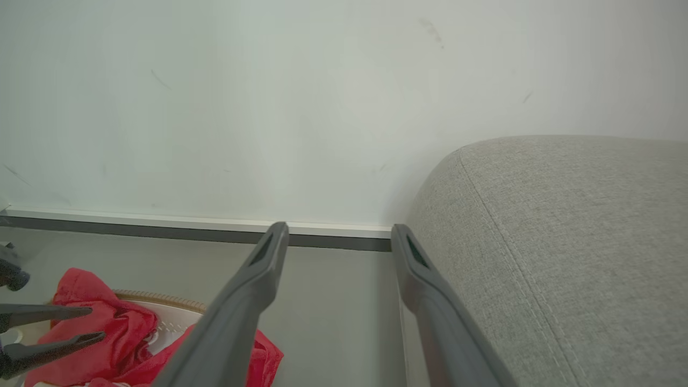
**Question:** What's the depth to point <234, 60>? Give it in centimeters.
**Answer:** 39.2 cm

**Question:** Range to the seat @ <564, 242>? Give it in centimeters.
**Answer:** 16.6 cm

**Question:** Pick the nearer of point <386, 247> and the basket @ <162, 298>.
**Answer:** the basket @ <162, 298>

